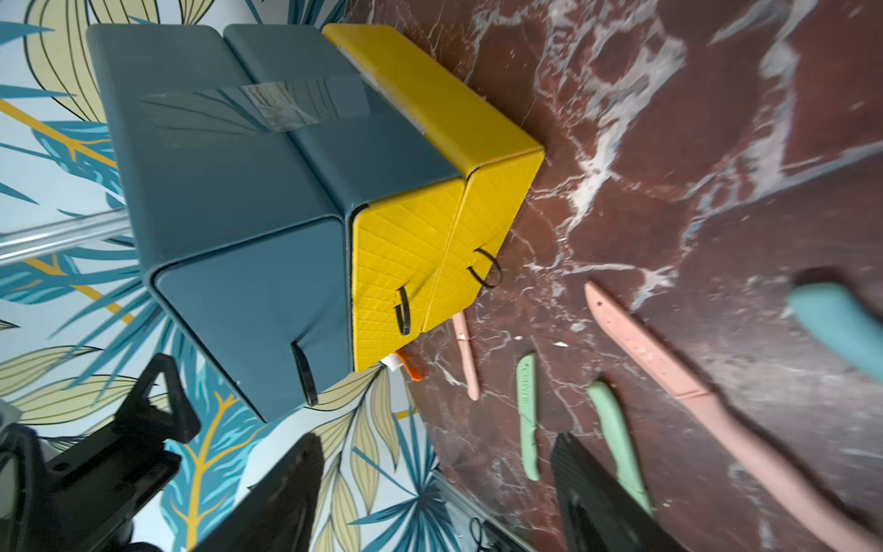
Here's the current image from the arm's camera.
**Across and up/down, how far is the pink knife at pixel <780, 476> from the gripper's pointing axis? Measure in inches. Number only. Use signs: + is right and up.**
7.2, -3.0

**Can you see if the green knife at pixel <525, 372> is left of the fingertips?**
No.

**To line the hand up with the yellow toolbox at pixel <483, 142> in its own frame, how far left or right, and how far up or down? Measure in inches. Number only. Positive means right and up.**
1.1, 2.7

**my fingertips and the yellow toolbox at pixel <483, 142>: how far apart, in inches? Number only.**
6.3

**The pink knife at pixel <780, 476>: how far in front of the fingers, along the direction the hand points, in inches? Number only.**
1.6

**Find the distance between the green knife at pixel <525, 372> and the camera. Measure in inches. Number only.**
12.4

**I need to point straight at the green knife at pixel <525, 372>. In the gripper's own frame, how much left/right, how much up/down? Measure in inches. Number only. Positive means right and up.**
3.6, -5.5

